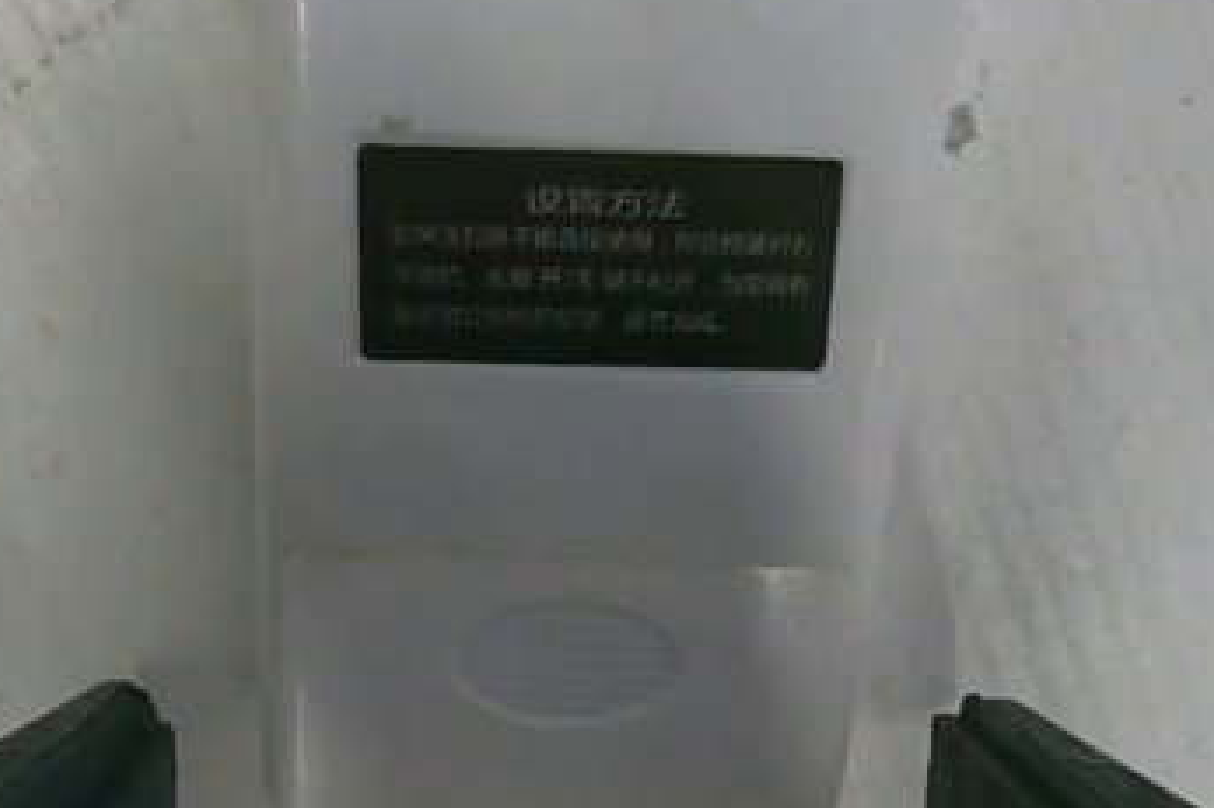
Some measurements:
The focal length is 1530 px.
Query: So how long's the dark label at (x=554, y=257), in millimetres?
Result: 37 millimeters
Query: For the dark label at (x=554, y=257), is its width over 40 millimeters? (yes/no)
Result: No
